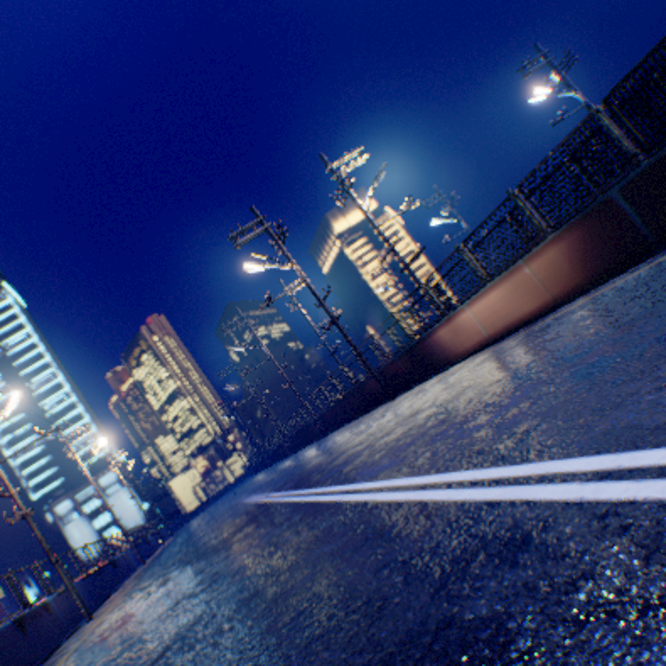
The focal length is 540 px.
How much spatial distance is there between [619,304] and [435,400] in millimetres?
4204

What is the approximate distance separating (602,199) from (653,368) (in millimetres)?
7557

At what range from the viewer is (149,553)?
124ft

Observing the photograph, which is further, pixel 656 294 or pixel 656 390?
pixel 656 294

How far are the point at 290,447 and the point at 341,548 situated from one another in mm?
40976

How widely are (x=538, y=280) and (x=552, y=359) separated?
648 cm

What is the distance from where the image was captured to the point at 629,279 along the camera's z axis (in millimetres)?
9261

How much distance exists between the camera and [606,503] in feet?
7.83

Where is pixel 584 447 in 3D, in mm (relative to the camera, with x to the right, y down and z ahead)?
(1392, 666, 3196)

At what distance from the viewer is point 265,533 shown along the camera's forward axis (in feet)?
27.7

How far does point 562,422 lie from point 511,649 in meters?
2.42

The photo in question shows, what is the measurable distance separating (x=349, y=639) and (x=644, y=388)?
7.67 ft

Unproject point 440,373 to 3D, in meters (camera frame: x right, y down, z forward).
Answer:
(3.36, 1.40, 17.89)

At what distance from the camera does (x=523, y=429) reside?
4.44 metres

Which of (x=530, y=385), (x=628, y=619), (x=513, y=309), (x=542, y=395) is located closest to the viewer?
(x=628, y=619)

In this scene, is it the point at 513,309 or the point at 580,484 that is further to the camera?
the point at 513,309

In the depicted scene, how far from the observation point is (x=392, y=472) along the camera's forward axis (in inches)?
249

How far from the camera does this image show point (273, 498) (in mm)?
14153

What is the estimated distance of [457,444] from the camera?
5507 millimetres

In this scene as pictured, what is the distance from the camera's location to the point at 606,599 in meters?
1.76

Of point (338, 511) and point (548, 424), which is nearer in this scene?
point (548, 424)

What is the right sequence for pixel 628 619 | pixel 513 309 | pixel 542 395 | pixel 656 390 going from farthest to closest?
pixel 513 309 > pixel 542 395 > pixel 656 390 > pixel 628 619

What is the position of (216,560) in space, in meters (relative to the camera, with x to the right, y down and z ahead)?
(-2.11, 4.13, 9.23)
